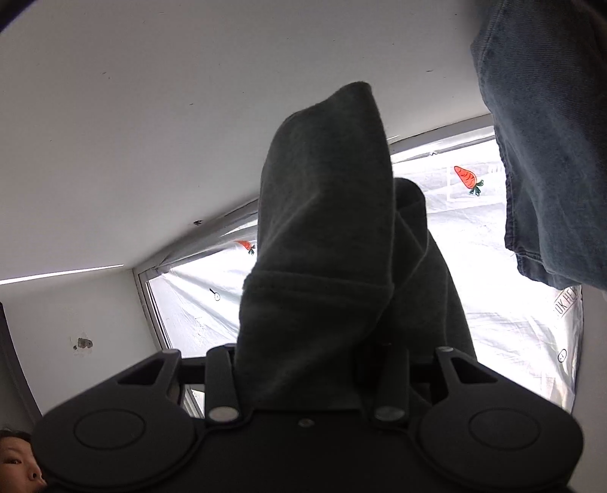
How far is point <200, 53> located from point <441, 105>? Tell me briefly. -> The actual distance between point <200, 53> and point <441, 105> is close to 36.4 centimetres.
camera to point <441, 105> distance pls
Tell me briefly. -> The depth of point <441, 105> is 36.0 centimetres.
Straight-line distance, point <200, 86> to point <304, 289>? Tell me briefly. -> The distance from point <200, 86> to point <304, 289> is 22.8 centimetres.
Point <490, 355> — depth? Tell me briefly. -> The distance from the camera to point <490, 355> is 50.0 centimetres.
How far back from the lens is point <204, 208>? Tell me briefly. -> The distance from the camera to point <204, 208> is 63.1 centimetres.
